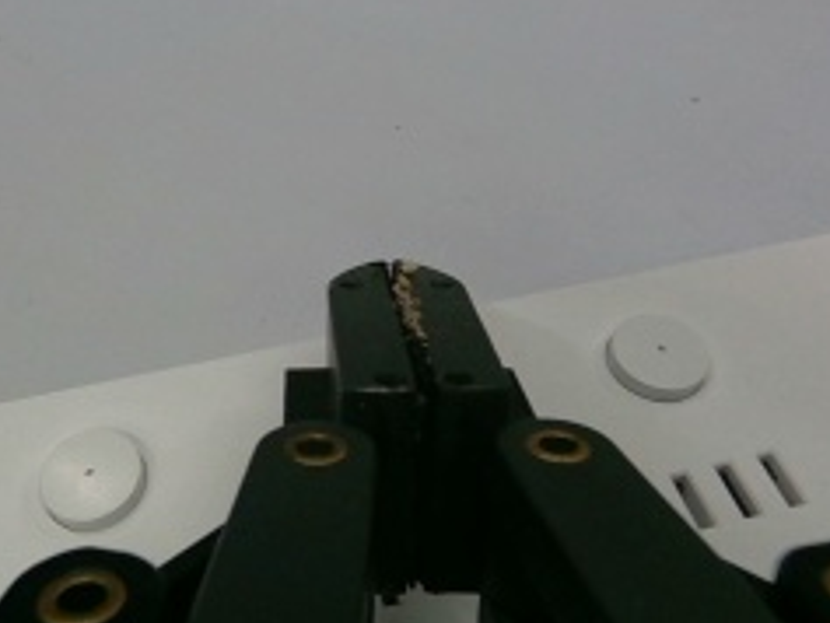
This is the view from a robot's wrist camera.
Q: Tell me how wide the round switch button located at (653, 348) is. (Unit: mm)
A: 15 millimetres
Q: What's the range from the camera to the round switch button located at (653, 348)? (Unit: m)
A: Close to 0.114 metres.
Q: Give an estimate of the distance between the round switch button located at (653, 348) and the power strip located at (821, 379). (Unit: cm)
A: About 2.4 centimetres.
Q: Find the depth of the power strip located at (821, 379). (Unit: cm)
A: 11.1 centimetres from the camera.
